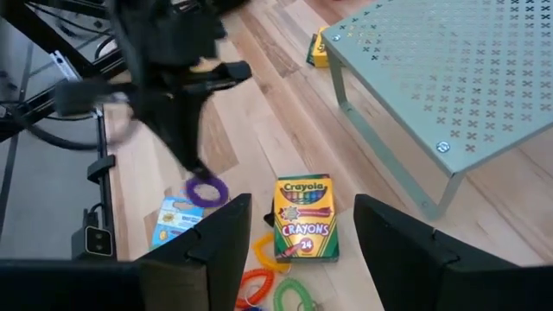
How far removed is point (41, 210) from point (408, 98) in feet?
7.202

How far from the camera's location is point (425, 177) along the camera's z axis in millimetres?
348

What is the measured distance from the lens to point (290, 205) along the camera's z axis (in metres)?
0.343

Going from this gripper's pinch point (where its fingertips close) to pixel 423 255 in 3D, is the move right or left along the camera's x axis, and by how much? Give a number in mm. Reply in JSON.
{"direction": "right", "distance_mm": 23}

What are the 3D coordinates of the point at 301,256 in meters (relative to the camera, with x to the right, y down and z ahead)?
(0.027, 0.109, 0.311)

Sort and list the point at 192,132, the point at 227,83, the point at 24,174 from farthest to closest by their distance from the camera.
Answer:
the point at 24,174, the point at 227,83, the point at 192,132

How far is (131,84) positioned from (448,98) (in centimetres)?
27.5

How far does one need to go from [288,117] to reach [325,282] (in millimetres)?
250

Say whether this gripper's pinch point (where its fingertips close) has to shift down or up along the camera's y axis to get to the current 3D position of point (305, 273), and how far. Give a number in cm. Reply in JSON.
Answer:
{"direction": "down", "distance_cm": 12.1}

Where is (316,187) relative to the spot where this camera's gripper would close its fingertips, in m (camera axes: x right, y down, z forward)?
(0.039, 0.019, 0.243)

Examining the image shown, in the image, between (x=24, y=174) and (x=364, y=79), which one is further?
(x=24, y=174)

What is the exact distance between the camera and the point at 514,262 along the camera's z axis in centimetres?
28.3

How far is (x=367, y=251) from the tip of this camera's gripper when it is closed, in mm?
28

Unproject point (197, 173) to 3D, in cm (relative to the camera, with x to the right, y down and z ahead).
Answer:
(-7.9, 1.6, 27.8)

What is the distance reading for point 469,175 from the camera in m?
0.334

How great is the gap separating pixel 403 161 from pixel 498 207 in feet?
0.366

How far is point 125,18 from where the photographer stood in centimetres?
24.0

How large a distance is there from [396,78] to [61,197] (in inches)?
82.03

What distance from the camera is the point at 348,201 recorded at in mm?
363

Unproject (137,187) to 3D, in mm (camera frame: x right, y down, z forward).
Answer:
(-238, 51, 480)

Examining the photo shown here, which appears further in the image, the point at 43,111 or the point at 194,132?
the point at 43,111

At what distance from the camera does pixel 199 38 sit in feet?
0.726

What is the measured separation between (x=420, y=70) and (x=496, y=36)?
7.3 cm

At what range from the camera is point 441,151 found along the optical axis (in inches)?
8.68

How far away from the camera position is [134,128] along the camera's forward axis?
0.557m

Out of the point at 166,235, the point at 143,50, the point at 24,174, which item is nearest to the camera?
the point at 143,50

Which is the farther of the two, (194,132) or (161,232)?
(161,232)
